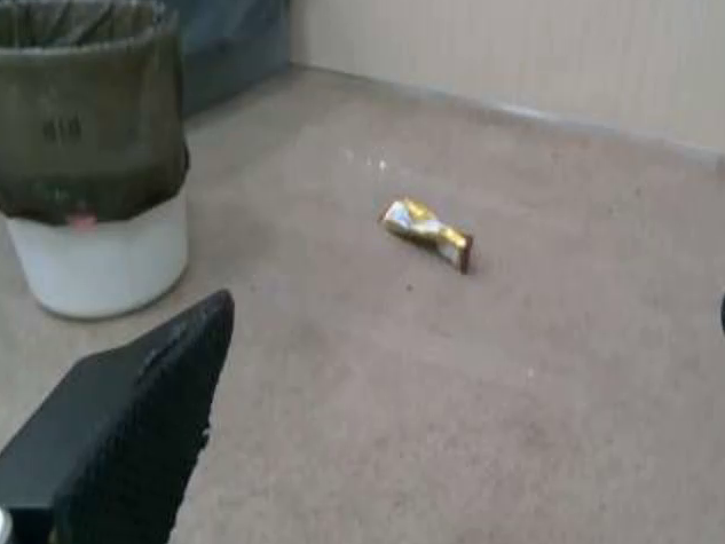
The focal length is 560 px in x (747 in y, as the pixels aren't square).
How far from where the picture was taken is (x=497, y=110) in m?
1.465

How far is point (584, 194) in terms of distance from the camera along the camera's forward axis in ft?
3.564

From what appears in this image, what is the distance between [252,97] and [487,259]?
79.4 centimetres

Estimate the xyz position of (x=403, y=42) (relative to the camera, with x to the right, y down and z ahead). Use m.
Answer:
(0.117, -0.468, 1.543)

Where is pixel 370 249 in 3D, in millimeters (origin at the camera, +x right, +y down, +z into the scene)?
(16, -27, 910)

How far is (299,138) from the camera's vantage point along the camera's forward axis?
126.7cm

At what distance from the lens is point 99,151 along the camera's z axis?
0.685 meters

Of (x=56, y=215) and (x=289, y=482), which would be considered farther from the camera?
(x=56, y=215)

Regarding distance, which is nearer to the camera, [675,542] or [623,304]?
[675,542]

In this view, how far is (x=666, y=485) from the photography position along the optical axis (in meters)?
0.545

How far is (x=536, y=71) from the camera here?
1.412 m

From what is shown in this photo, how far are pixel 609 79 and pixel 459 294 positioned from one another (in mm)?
805

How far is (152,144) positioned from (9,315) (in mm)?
257

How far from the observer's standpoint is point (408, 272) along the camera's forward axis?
86.3 cm

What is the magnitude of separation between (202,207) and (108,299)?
275 mm

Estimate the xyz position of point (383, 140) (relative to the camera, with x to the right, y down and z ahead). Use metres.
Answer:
(0.051, -0.221, 1.268)

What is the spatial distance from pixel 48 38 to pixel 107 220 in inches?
9.73

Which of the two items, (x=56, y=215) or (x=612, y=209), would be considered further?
(x=612, y=209)

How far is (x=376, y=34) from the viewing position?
157.1cm

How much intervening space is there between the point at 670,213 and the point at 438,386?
25.76 inches

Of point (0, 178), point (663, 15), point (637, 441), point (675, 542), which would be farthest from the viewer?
point (663, 15)

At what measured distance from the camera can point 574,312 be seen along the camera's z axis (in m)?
0.787

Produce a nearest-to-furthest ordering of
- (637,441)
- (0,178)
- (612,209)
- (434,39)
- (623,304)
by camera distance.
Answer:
(637,441) < (0,178) < (623,304) < (612,209) < (434,39)
